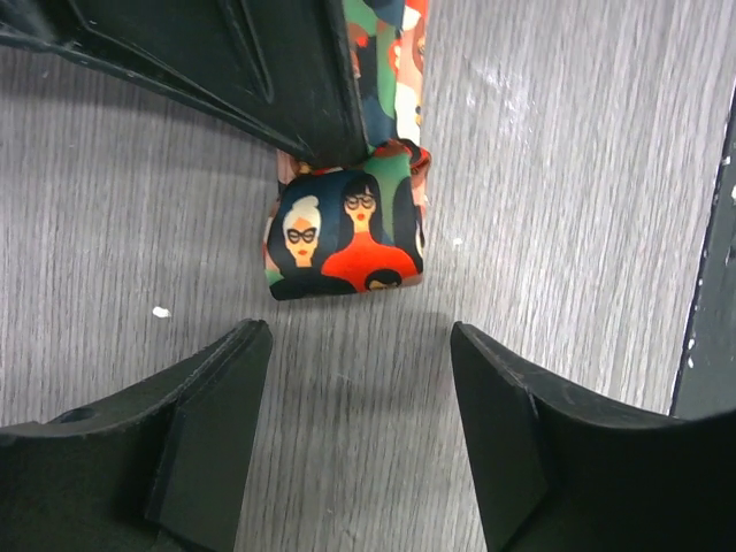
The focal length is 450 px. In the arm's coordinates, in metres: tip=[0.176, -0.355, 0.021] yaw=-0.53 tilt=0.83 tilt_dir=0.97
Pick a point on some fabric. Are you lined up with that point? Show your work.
Fabric: pixel (346, 224)
Going straight down, the gripper lands at: (357, 330)
Offset right in the image ≈ -0.005 m
Offset up in the image ≈ 0.034 m
Image right, in the arm's axes = (cos(yaw), sin(yaw)) = (cos(-0.53), sin(-0.53)) = (0.863, -0.506)
Image up, in the arm's axes = (-sin(yaw), cos(yaw)) = (0.506, 0.863)
Move = offset right × image right + offset up × image up = -0.005 × (0.863, -0.506) + 0.034 × (0.506, 0.863) = (0.013, 0.032) m
Goal = tip + move = (0.176, -0.355) + (0.013, 0.032) = (0.189, -0.323) m
Distance to move = √(0.013² + 0.032²) = 0.035 m
Lined up (within 0.02 m)? 0.035 ≥ 0.02, so no
